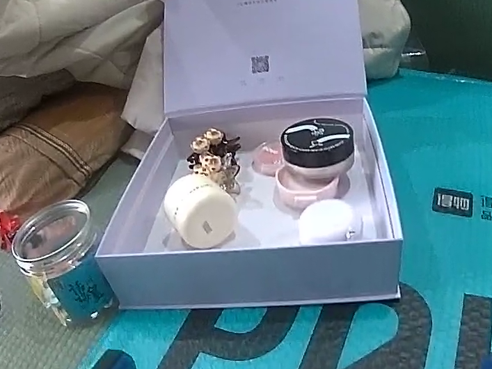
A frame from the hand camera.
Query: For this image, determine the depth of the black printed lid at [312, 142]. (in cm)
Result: The black printed lid at [312, 142] appears at a camera distance of 38.6cm.
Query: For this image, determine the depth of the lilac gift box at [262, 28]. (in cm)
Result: The lilac gift box at [262, 28] appears at a camera distance of 44.5cm.
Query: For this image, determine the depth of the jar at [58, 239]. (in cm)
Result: The jar at [58, 239] appears at a camera distance of 31.2cm.
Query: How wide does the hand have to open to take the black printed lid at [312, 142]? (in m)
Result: Edge to edge, the black printed lid at [312, 142] spans 0.065m.
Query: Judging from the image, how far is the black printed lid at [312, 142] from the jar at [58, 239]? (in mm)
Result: In the real scene, the black printed lid at [312, 142] and the jar at [58, 239] are separated by 238mm, point to point.
